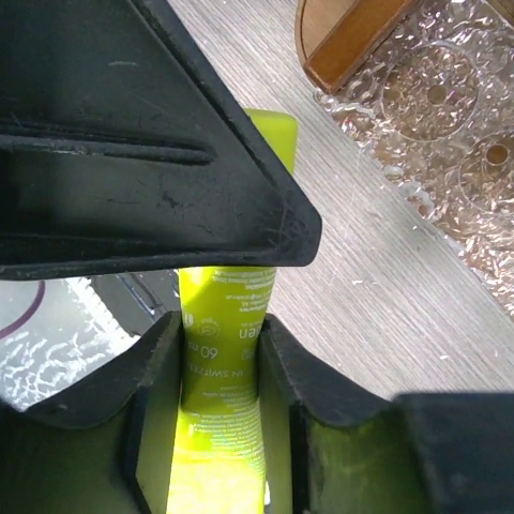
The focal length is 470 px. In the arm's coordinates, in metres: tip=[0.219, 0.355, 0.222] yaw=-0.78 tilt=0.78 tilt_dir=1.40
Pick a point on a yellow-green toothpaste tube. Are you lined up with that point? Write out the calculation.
Yellow-green toothpaste tube: pixel (217, 479)
Going straight down, the gripper lands at: (367, 221)
Error right in the picture: about 0.012 m (as if seen from straight overhead; perspective puts the point's pixel left of the landing spot)
Error up in the picture: about -0.040 m
Picture right, in the arm's axes = (cos(yaw), sin(yaw)) = (cos(-0.78), sin(-0.78)) = (0.711, -0.703)
Picture up, in the arm's axes = (-sin(yaw), cos(yaw)) = (0.703, 0.711)
Move = error right * picture right + error up * picture up = 0.012 * (0.711, -0.703) + (-0.040) * (0.703, 0.711) = (-0.020, -0.037) m
Goal = tip + move = (0.219, 0.355) + (-0.020, -0.037) = (0.199, 0.318) m
Distance to move = sqrt((-0.020)^2 + (-0.037)^2) = 0.042 m
Lined up (within 0.02 m)? 0.042 >= 0.02, so no
